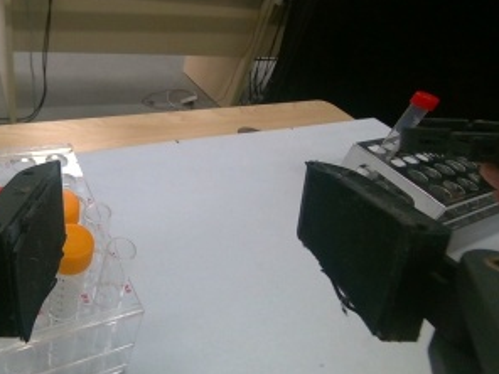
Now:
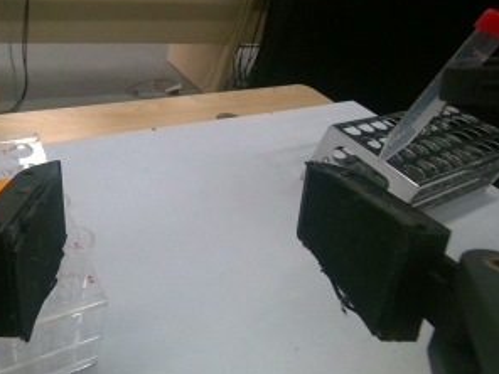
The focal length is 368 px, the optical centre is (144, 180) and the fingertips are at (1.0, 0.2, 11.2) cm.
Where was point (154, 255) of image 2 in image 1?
[181, 266]
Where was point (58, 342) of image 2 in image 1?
[91, 349]
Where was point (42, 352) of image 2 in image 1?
[75, 359]
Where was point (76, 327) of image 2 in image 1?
[110, 335]
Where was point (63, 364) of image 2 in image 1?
[93, 371]
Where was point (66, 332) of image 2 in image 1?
[100, 340]
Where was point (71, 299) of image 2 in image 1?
[108, 307]
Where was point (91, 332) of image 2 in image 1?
[124, 341]
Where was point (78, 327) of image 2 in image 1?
[111, 335]
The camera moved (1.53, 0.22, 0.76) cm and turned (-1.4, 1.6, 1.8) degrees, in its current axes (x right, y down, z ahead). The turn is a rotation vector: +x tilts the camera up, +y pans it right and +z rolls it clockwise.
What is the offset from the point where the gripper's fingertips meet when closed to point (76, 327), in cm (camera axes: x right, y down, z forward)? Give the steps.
Same point in image 1: (110, 335)
Lens distortion: small
Corrected for the turn = (110, 335) rotated by (1.4, -1.6, -1.8) degrees = (105, 326)
Shift in x = 105 - 76 = 29 px
Pixels from centre = 105 - 144 = -39 px
Depth = (focal length · move right - pixels from centre · move ahead) / shift = (368 · 1.53 - (-39) · 0.76) / 29 = (563.04 - (-29.64)) / 29 = 592.68 / 29 = 20.4 cm
Right of the camera = (x - centre x) · depth / focal length = (76 - 144) · 20.4 / 368 = -3.8 cm
Down from the camera = (y - centre y) · depth / focal length = (327 - 180) · 20.4 / 368 = 8.1 cm
Offset = (right, down, depth) - fingertips = (-3.8, 8.1, 20.4) - (1.0, 0.2, 11.2) = (-4.8, 7.9, 9.2) cm
Between the fingers? no
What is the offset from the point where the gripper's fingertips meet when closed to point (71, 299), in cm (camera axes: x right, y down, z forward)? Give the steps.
Same point in image 1: (108, 307)
Lens distortion: small
Corrected for the turn = (108, 307) rotated by (1.4, -1.6, -1.8) degrees = (102, 299)
Shift in x = 102 - 71 = 31 px
Pixels from centre = 102 - 144 = -42 px
Depth = (focal length · move right - pixels from centre · move ahead) / shift = (368 · 1.53 - (-42) · 0.76) / 31 = (563.04 - (-31.92)) / 31 = 594.96 / 31 = 19.2 cm
Right of the camera = (x - centre x) · depth / focal length = (71 - 144) · 19.2 / 368 = -3.8 cm
Down from the camera = (y - centre y) · depth / focal length = (299 - 180) · 19.2 / 368 = 6.2 cm
Offset = (right, down, depth) - fingertips = (-3.8, 6.2, 19.2) - (1.0, 0.2, 11.2) = (-4.8, 6.0, 8.0) cm
Between the fingers? no
